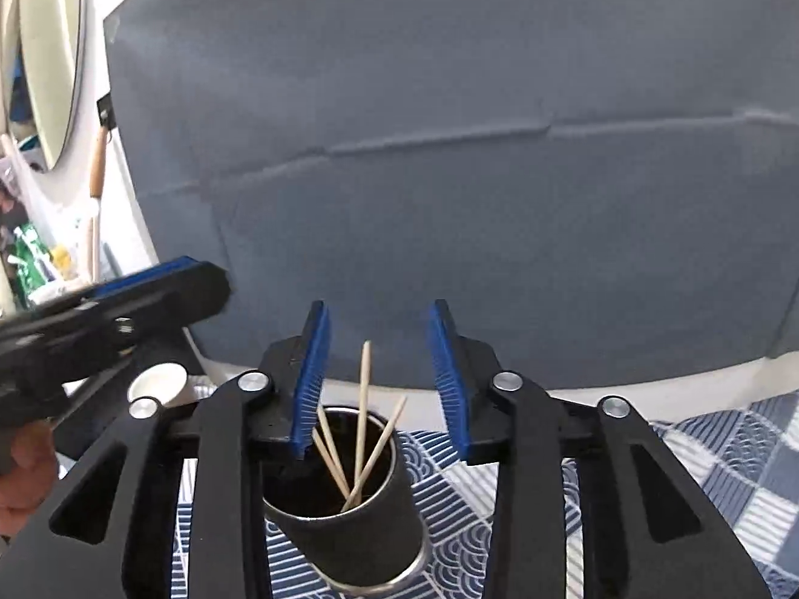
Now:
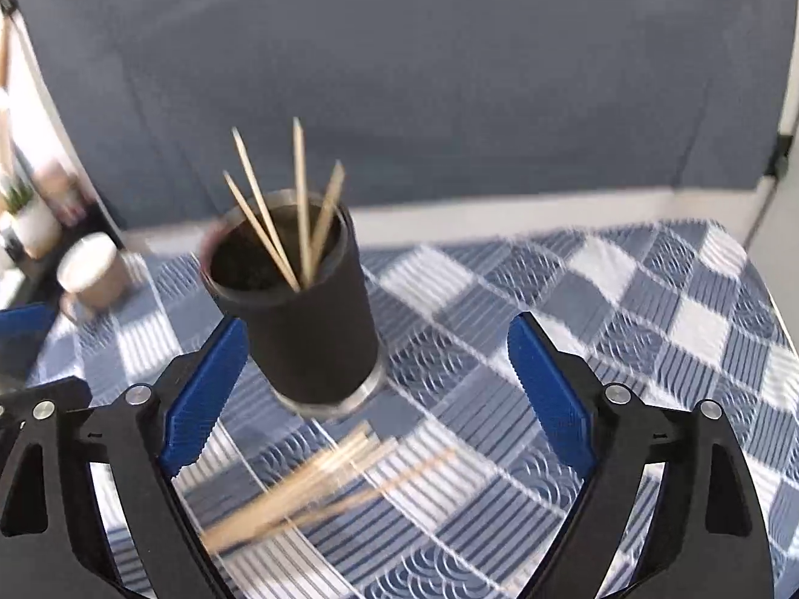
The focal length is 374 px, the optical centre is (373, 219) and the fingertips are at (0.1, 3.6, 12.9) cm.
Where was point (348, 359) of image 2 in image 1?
[389, 559]
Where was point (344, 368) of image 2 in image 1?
[385, 565]
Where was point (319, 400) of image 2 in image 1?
[360, 584]
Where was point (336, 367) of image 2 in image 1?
[377, 564]
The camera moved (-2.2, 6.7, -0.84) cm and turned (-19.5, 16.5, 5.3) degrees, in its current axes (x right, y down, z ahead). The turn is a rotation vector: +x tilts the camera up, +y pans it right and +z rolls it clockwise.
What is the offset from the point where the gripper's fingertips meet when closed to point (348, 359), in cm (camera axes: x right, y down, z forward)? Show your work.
In image 1: (389, 559)
Lens distortion: too large to triangulate
Estimated depth: about 26.3 cm
Right of the camera: about -1.8 cm
Down from the camera: about 10.4 cm
From the fingertips = (right, down, depth) - fingertips = (-1.8, 10.4, 26.3) - (0.1, 3.6, 12.9) = (-1.9, 6.8, 13.4) cm
Is that point where the fingertips would close? no
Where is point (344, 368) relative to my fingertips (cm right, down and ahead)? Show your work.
In image 1: (385, 565)
Lens distortion: too large to triangulate
Estimated depth: about 26.5 cm
Right of the camera: about -2.1 cm
Down from the camera: about 11.3 cm
From the fingertips = (right, down, depth) - fingertips = (-2.1, 11.3, 26.5) - (0.1, 3.6, 12.9) = (-2.2, 7.7, 13.6) cm
Is that point where the fingertips would close? no
